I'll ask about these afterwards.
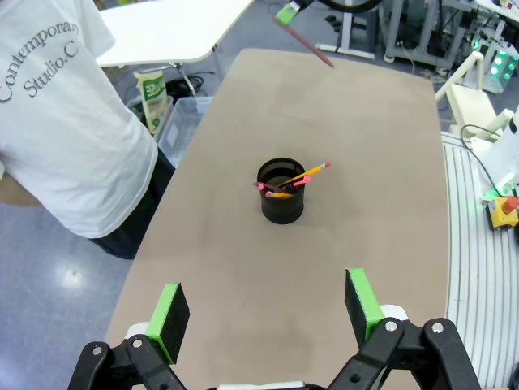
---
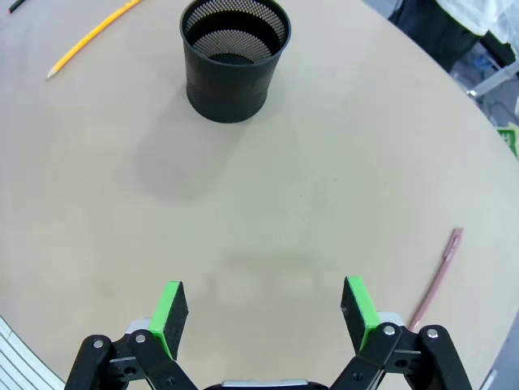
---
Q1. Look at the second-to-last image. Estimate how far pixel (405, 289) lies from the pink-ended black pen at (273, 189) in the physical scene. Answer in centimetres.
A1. 30 cm

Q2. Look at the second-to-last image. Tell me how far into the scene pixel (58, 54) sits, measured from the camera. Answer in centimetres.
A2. 41 cm

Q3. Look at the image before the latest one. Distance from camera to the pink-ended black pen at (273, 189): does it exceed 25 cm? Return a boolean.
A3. true

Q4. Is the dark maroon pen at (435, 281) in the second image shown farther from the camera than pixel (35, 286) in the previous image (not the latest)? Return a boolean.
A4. false

